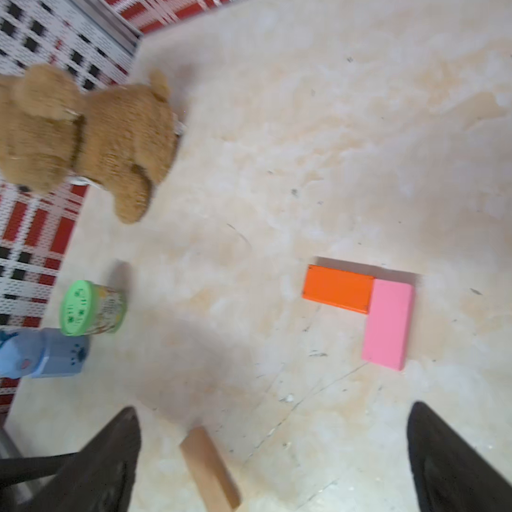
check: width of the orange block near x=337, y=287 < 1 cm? no
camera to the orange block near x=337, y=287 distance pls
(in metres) The depth is 0.268 m.
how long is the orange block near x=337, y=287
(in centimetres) Looks like 5.7 cm.
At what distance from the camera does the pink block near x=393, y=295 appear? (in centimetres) Maybe 24.3 cm.
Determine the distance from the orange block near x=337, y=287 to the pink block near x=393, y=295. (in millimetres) Straight line: 45 mm.
